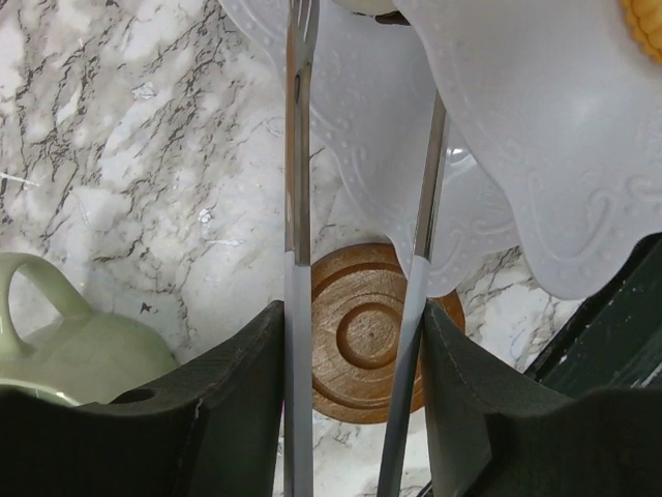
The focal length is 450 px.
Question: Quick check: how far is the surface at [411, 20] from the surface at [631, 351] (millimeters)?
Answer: about 284mm

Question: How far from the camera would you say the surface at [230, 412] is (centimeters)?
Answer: about 8.4cm

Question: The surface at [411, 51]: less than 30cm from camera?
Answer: yes

